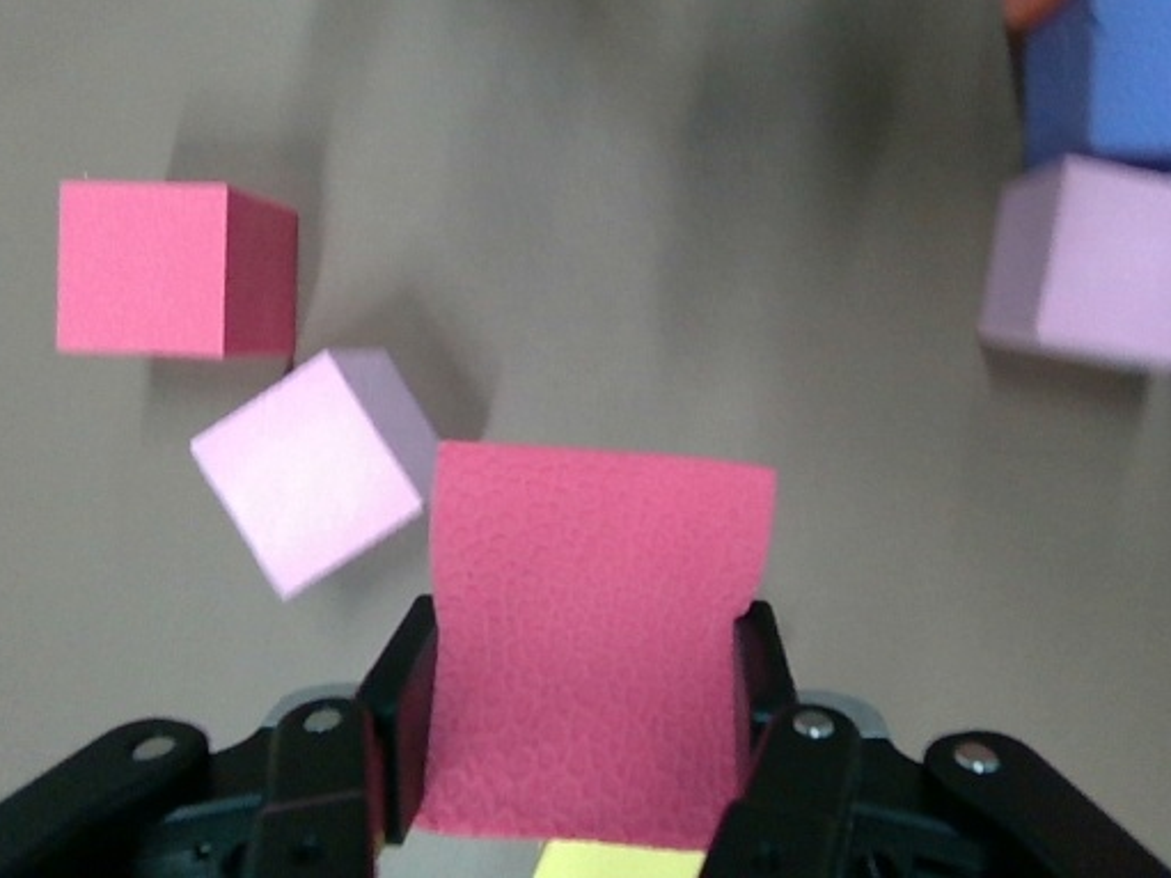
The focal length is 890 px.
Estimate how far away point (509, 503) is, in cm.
15.1
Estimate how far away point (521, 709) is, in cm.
14.2
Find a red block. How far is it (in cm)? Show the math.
Pixel: (592, 649)
Edge pixels: (584, 837), (605, 452)
Apparent size = √((605 − 584)² + (837 − 452)²) = 386 px
Real size ≈ 6.0 cm
Distance from the camera = focal length × real size ÷ apparent size = 890 × 6.0 ÷ 386 = 13.8 cm
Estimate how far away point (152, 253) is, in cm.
30.8
